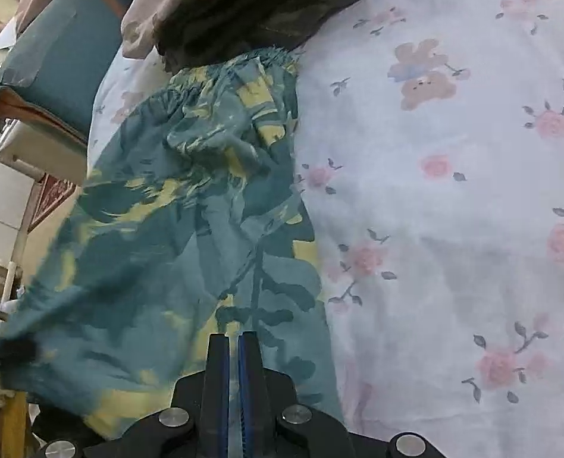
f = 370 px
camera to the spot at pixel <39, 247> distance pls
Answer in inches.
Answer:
70.4 inches
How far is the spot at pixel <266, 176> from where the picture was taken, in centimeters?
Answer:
26.7 centimeters
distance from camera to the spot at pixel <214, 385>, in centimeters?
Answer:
8.9 centimeters
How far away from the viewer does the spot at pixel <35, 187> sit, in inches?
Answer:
85.9 inches
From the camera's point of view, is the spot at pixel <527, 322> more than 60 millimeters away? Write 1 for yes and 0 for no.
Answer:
1
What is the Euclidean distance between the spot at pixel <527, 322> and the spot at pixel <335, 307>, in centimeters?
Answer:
11.2 centimeters
